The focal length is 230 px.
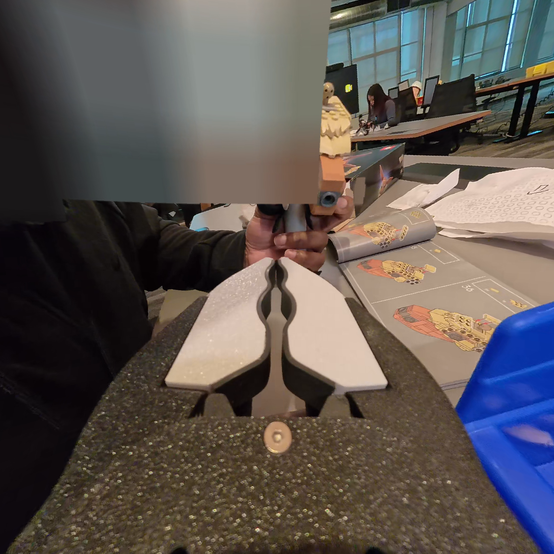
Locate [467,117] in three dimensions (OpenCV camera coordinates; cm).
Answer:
(168.5, -141.0, 205.2)

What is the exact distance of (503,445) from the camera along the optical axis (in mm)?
90

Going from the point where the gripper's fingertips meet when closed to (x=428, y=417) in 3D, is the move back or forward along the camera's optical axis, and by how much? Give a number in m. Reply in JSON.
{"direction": "back", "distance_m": 0.087}

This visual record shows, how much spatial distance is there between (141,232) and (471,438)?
38.0 centimetres

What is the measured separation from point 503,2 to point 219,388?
8830mm

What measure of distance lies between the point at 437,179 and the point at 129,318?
0.636 meters

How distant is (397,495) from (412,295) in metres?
0.227

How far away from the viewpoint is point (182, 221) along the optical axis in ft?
5.612

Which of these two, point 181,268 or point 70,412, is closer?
point 70,412

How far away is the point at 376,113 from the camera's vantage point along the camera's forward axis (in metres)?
3.386

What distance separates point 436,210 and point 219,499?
425 mm

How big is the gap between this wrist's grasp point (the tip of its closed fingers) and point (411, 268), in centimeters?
20.2

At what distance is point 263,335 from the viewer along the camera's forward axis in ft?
0.258

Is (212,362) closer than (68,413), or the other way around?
(212,362)

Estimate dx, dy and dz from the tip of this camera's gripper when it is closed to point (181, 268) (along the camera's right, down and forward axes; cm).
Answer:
(-14.3, -0.3, 20.2)

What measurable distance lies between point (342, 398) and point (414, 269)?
0.255 meters

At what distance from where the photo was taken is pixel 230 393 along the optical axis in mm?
67

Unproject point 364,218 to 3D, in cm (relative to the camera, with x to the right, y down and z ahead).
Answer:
(16.3, -10.8, 43.2)

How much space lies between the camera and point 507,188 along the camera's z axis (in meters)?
0.323

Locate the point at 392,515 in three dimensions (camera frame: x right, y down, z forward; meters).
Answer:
(0.020, 0.041, 0.040)

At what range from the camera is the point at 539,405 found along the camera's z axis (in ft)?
0.318

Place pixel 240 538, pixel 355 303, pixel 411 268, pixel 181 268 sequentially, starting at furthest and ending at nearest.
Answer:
pixel 181 268 → pixel 411 268 → pixel 355 303 → pixel 240 538

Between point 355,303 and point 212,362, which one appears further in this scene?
point 355,303

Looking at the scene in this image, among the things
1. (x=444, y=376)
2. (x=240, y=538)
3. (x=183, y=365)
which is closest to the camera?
(x=240, y=538)

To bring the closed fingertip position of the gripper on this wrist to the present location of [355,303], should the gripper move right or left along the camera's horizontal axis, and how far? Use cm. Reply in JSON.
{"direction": "right", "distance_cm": 3.2}

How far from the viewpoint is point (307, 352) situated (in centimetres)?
7.3

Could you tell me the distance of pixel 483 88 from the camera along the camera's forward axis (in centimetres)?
360.9
